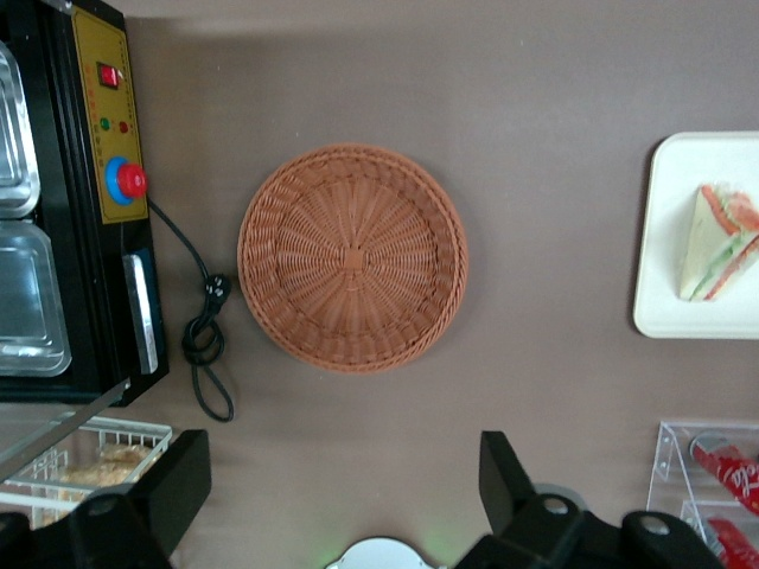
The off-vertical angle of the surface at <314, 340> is 40 degrees.
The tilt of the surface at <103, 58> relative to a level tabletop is 89 degrees.
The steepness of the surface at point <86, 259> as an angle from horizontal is 35 degrees.
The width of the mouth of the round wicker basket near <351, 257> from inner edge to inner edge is 27.4 centimetres.
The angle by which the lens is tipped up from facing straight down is 13 degrees.
